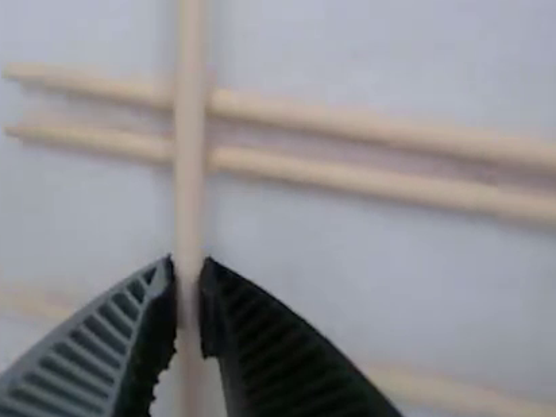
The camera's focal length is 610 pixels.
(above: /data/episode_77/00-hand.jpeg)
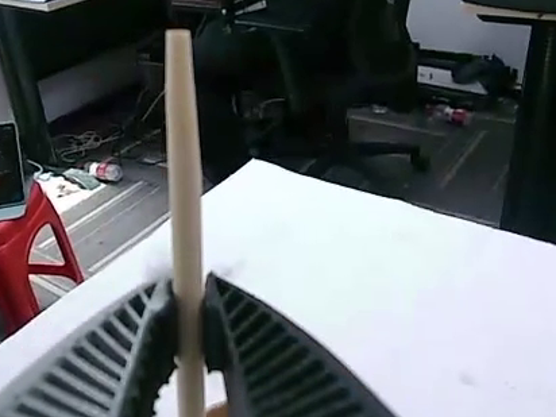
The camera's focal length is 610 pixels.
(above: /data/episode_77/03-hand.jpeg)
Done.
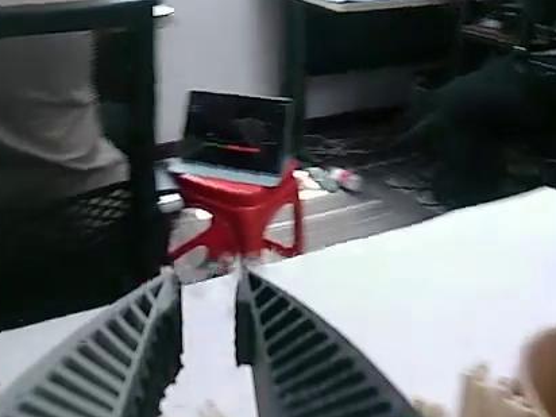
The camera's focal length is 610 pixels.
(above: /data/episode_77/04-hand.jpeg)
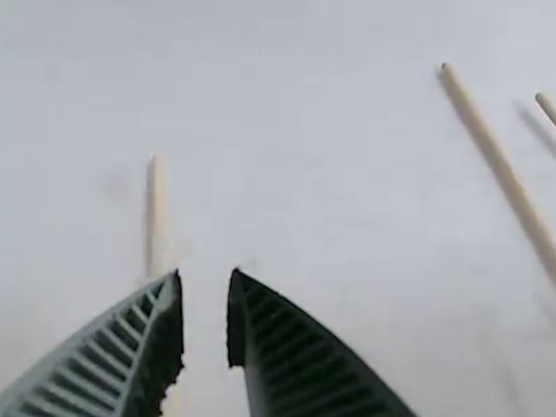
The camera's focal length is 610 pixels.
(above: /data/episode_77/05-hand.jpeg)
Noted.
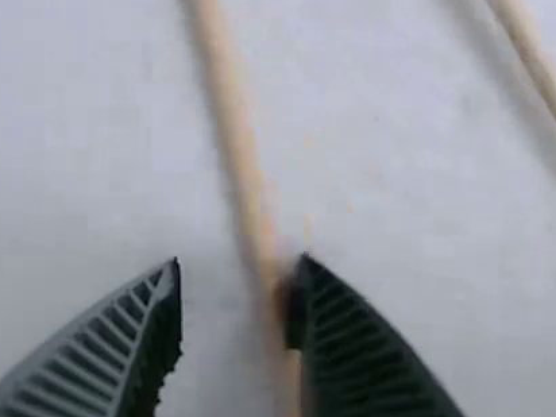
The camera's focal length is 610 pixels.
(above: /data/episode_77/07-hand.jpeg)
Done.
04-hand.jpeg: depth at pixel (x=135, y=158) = 29.5 inches
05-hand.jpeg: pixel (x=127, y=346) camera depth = 4.3 inches
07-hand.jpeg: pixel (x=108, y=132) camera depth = 5.7 inches
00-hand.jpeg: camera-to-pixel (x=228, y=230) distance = 5.4 inches
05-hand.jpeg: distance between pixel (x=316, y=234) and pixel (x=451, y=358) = 2.7 inches
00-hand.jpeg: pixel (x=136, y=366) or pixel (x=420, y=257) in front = pixel (x=136, y=366)
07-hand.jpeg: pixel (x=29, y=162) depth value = 5.7 inches
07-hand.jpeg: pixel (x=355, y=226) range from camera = 5.9 inches
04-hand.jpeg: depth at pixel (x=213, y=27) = 83.3 inches
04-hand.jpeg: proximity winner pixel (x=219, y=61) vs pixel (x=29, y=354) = pixel (x=29, y=354)
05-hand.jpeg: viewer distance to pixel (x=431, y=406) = 9.3 inches
